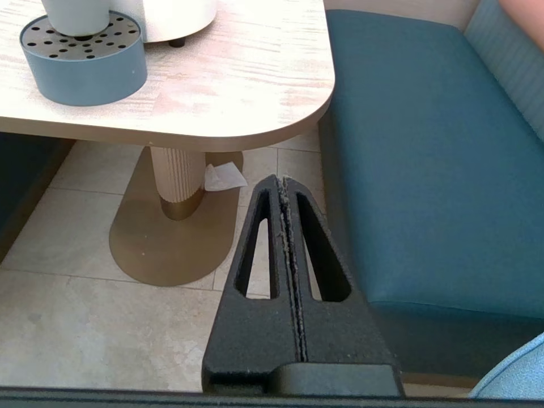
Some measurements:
**Question:** Give me the depth of the table pedestal seen at (177, 175). Answer in millimeters.
**Answer:** 1015 millimetres

**Question:** How far does the spot at pixel (259, 111) lie from the point of view of this shot in millimeters?
**Answer:** 387 millimetres

**Question:** depth check: the tray seen at (84, 62) vs the spot at pixel (466, 68), which is farther
**Answer:** the spot at pixel (466, 68)

**Question:** Figure out whether the spot at pixel (410, 365) or the spot at pixel (198, 117) is nearer the camera.
**Answer:** the spot at pixel (198, 117)

**Question:** How far does the camera sit from the spot at pixel (255, 98) in millimeters?
**Answer:** 404 millimetres

